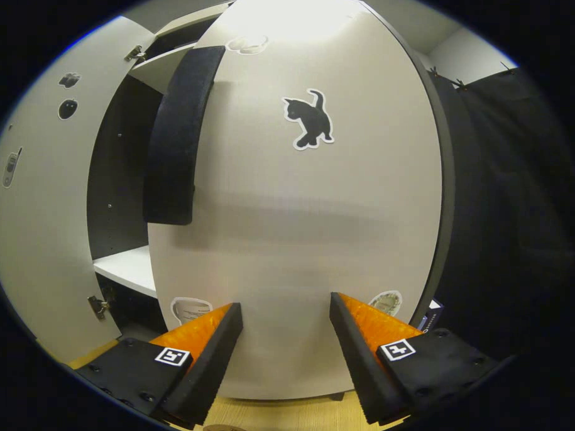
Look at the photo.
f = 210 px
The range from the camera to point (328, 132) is 13 centimetres.
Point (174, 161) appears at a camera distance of 9 centimetres.
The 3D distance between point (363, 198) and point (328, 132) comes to 6 centimetres.
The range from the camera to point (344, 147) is 13 centimetres.
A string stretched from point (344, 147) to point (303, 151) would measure 3 centimetres.
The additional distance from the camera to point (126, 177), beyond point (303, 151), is 18 centimetres.
